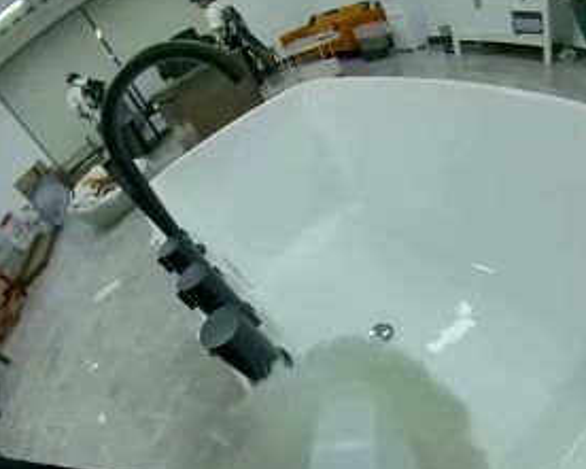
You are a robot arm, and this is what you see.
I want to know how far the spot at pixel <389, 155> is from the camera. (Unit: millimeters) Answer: 975 mm
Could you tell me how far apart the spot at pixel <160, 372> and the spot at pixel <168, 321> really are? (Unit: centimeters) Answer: 28 cm
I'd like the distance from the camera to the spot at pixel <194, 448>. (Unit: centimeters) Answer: 89 cm
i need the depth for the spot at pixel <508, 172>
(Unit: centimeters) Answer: 64 cm
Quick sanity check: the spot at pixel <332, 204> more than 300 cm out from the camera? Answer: no
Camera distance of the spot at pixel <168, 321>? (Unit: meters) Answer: 1.47 m
